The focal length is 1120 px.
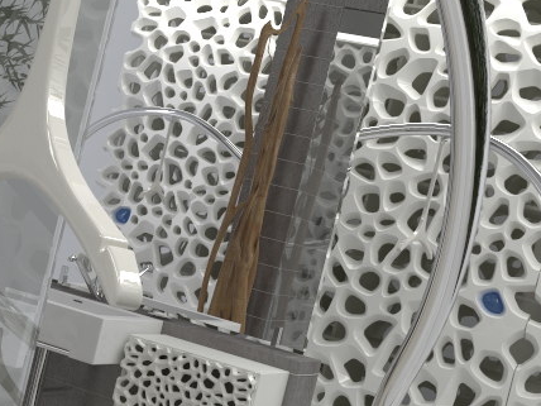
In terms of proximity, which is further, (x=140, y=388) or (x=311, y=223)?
(x=311, y=223)

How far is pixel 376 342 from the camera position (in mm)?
6719

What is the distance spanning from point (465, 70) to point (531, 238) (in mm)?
4363

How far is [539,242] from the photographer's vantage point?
19.7 feet

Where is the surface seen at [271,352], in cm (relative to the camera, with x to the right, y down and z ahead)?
(0, 49, 369)

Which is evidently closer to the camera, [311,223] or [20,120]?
[20,120]

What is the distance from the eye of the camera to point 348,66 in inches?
151

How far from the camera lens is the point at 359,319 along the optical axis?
19.9ft

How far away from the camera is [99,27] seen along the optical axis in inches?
88.2

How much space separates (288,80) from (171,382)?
3.70 feet

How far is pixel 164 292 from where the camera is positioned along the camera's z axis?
4000mm

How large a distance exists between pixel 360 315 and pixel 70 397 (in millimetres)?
2449

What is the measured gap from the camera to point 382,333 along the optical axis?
721 centimetres

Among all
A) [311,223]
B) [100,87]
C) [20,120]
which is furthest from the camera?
[100,87]

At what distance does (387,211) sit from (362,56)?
7.68 feet

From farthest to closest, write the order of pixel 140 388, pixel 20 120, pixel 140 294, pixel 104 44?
pixel 140 388, pixel 104 44, pixel 20 120, pixel 140 294

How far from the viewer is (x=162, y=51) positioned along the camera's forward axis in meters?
4.12

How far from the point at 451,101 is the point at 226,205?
2357mm

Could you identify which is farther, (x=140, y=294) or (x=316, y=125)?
(x=316, y=125)

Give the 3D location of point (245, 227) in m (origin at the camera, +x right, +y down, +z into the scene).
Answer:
(-0.09, 0.08, 3.91)

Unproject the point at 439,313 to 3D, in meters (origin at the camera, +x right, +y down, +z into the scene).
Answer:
(0.32, 0.21, 2.09)

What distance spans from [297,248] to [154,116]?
2.45ft

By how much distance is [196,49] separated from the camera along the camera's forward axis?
406 cm
